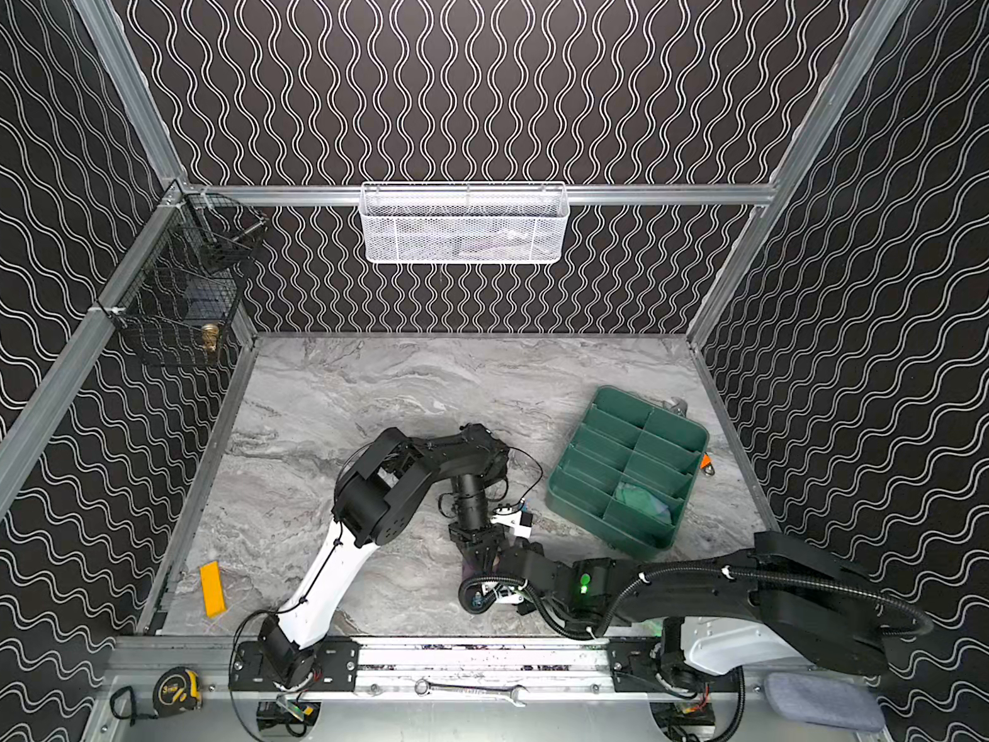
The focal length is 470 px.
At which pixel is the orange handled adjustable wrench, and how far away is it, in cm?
(707, 466), 97.9 cm
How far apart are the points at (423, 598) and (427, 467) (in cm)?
36.6
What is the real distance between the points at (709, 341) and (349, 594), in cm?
106.1
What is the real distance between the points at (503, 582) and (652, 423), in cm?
51.5
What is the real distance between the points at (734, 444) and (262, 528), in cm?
104.3
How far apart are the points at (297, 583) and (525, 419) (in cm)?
57.3
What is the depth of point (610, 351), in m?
1.20
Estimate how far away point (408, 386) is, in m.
1.13
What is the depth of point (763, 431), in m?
0.99
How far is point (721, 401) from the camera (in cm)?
116.0
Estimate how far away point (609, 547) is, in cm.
88.5
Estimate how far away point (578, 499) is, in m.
0.94
